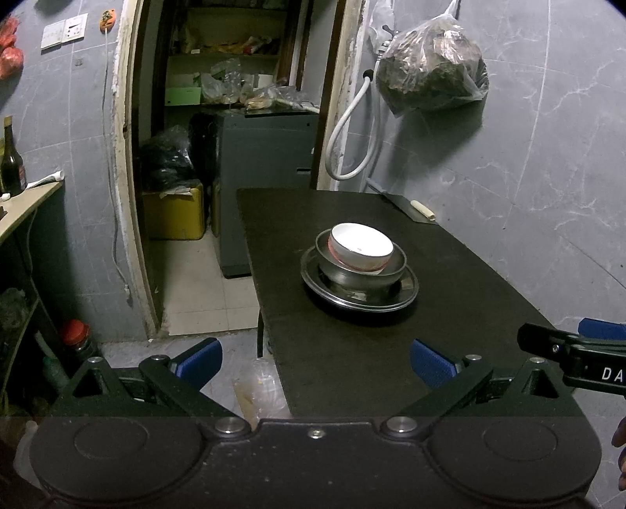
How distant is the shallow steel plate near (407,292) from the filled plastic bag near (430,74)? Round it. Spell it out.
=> Forty-six centimetres
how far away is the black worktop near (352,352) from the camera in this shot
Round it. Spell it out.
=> Thirty-one centimetres
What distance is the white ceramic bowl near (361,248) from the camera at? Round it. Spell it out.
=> Thirty-seven centimetres
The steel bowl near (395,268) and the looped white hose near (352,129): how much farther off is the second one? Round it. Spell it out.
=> Fifty-five centimetres
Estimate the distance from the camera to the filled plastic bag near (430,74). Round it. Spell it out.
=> Forty-eight centimetres
